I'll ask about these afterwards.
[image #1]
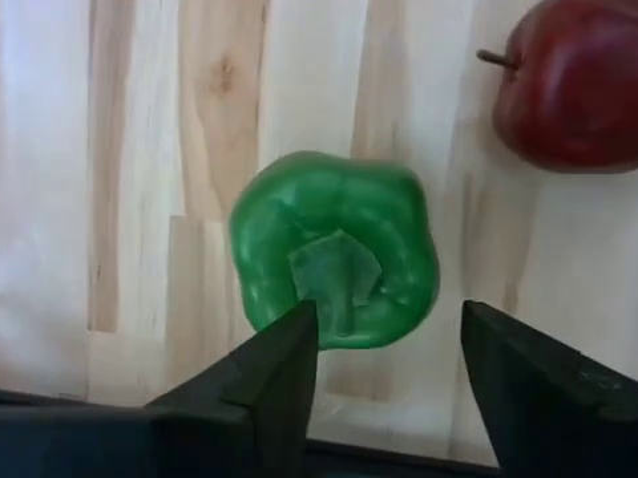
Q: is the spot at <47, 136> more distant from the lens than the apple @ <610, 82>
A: Yes
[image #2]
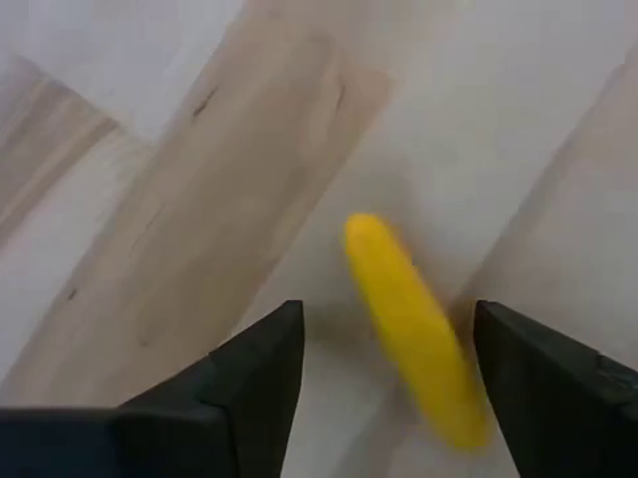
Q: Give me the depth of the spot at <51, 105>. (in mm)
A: I'd say 115 mm.
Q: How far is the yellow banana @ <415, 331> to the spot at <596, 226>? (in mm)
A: Around 57 mm.
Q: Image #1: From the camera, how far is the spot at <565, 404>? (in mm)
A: Around 60 mm.
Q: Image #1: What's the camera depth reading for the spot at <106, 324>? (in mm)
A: Roughly 241 mm from the viewpoint.
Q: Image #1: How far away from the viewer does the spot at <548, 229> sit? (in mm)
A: The camera is 195 mm from the spot at <548, 229>.
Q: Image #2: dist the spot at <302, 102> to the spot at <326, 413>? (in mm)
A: That's roughly 82 mm.
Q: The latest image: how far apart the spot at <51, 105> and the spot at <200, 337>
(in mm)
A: I'd say 71 mm.
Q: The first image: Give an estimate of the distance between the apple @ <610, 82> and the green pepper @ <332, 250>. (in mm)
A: I'd say 102 mm.
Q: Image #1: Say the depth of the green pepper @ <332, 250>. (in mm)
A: About 136 mm.
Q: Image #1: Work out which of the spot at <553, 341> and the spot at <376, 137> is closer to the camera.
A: The spot at <553, 341>, it seems.
